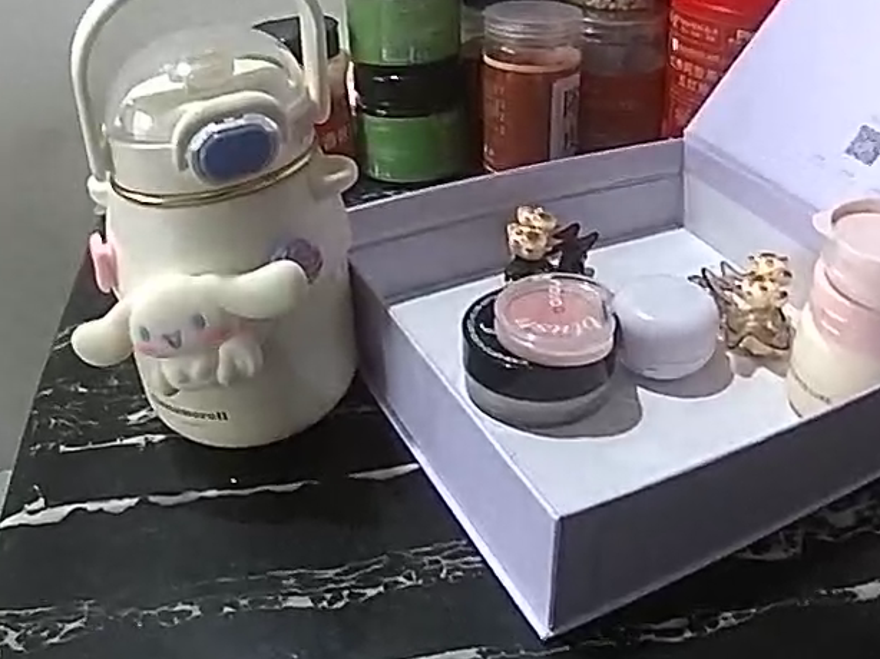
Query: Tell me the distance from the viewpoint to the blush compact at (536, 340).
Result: Depth: 35.4 centimetres.
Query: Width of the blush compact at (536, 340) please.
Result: My estimate is 6.2 centimetres.
